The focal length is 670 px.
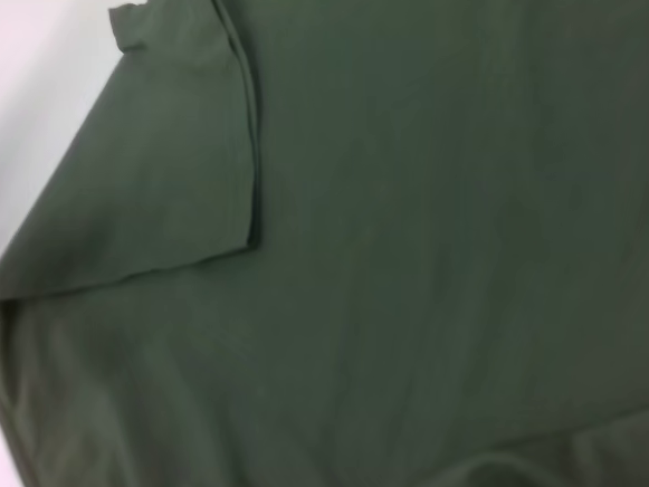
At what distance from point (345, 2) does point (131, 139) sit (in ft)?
0.505

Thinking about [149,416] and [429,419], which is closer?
[429,419]

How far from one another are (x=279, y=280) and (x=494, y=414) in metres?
0.123

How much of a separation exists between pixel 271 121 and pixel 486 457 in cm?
20.6

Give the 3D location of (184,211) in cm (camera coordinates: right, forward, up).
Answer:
(-7.8, 38.0, 1.8)

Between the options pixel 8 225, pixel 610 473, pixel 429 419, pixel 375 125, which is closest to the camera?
pixel 610 473

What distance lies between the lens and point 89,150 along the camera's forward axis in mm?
433

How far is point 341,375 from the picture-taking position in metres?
0.304

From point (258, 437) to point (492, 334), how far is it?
11.8cm

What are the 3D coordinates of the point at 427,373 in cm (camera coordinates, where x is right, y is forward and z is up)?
(4.3, 28.6, -5.5)

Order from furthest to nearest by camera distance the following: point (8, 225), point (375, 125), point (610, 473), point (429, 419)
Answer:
point (8, 225) → point (375, 125) → point (429, 419) → point (610, 473)

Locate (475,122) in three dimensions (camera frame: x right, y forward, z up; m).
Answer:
(0.070, 0.313, 0.056)

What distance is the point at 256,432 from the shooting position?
31.5 cm

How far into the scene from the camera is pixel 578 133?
0.288m

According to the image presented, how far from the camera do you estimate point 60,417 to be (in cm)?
37.6

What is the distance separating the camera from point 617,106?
28.4 centimetres

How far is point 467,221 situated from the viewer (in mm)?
300

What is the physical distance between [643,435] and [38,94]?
444 mm

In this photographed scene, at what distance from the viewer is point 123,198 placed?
40.5 centimetres

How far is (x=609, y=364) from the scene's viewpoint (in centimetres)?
25.4

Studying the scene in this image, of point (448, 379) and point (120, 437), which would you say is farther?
point (120, 437)

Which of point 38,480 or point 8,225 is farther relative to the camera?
point 8,225

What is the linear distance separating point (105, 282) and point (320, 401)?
157mm
